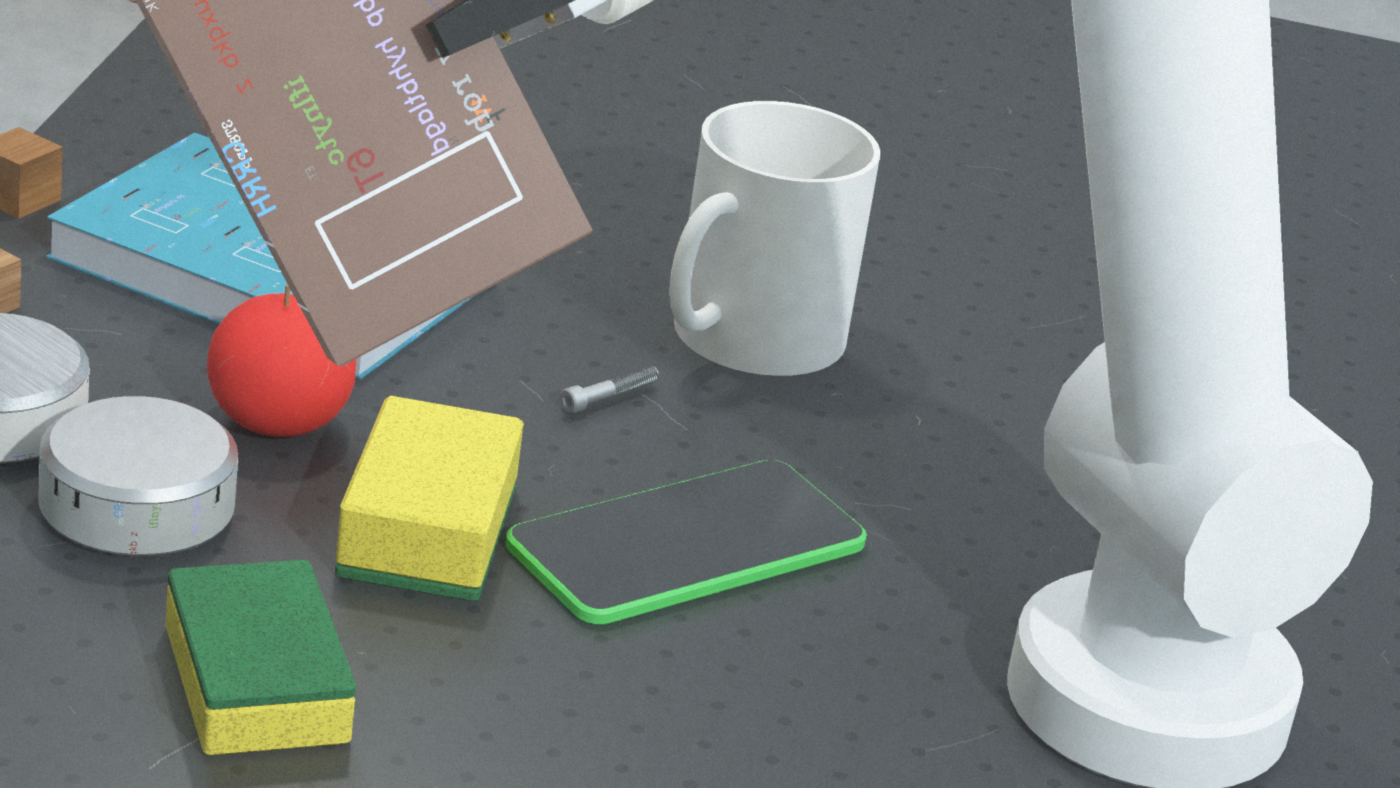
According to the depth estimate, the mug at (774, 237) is 1.51 m from the camera.
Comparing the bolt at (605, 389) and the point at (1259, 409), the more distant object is the bolt at (605, 389).
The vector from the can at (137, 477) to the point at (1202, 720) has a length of 0.46 m.
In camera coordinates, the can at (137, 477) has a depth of 1.32 m.
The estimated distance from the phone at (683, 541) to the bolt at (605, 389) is 0.13 m.
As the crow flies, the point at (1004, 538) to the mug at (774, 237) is 0.19 m.
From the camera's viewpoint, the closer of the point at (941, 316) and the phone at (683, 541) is the phone at (683, 541).
